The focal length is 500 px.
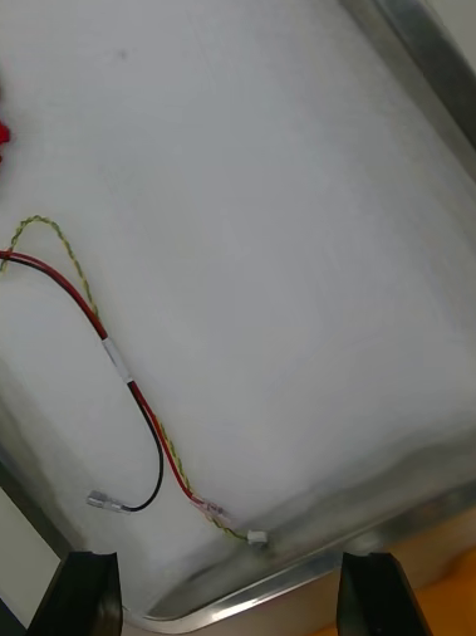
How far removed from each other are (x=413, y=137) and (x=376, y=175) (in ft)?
0.062

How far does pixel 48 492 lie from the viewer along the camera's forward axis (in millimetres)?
248

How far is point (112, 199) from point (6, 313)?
0.080 metres

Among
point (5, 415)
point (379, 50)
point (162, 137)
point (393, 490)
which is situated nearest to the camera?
point (379, 50)

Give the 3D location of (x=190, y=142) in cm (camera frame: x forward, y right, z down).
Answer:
(20.4, -2.0, -7.2)

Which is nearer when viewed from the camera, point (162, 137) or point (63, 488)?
point (162, 137)

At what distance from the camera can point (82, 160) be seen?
0.215m

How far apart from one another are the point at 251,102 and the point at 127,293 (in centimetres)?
9.7

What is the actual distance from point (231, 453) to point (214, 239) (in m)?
0.101

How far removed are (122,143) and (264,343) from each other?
0.105 meters

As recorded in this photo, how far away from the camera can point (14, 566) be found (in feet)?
0.960

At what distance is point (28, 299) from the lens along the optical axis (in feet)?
0.775

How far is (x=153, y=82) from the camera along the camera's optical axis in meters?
0.201

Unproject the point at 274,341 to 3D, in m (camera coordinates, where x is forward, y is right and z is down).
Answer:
(0.218, 0.016, 0.010)

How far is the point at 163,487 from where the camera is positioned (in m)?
0.247

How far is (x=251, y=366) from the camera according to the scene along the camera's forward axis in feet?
0.731

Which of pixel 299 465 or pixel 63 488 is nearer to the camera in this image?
pixel 299 465

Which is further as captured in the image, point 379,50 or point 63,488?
point 63,488

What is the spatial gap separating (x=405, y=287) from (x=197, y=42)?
0.417ft

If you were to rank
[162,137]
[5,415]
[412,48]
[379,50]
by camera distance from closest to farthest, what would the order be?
[412,48] < [379,50] < [162,137] < [5,415]

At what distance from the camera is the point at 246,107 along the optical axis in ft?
0.647

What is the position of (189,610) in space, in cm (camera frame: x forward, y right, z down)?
(23.4, -2.4, 14.1)

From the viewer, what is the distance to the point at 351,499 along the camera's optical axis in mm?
230
